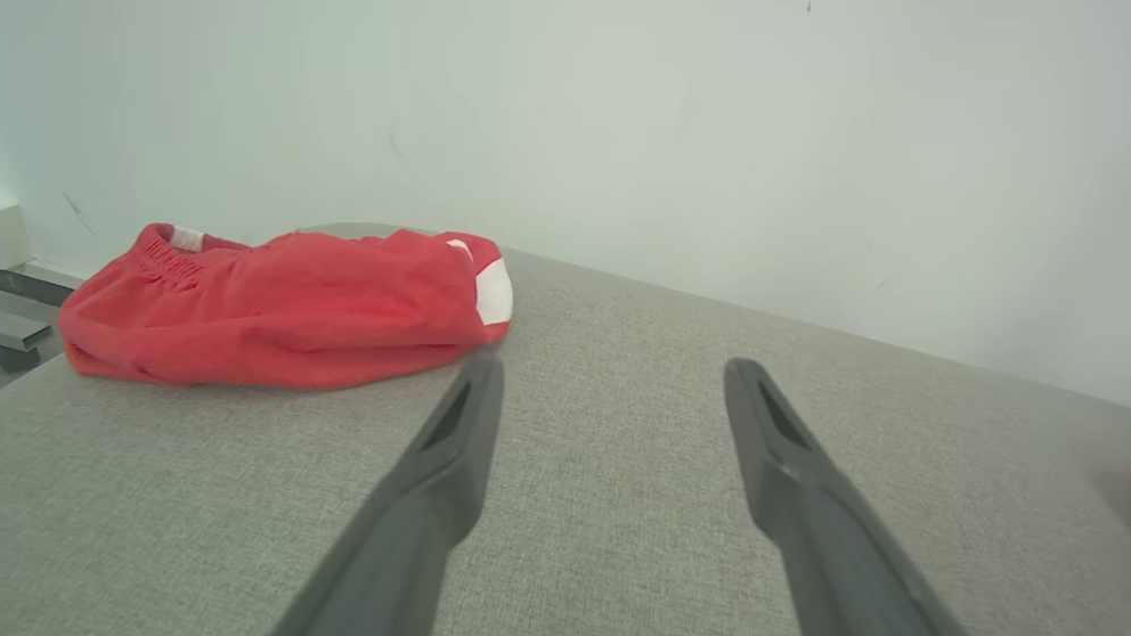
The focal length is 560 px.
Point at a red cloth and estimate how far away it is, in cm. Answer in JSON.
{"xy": [315, 310], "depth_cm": 26.6}
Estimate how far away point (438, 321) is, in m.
0.28
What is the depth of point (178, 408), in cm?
26.1
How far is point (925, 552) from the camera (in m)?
0.25
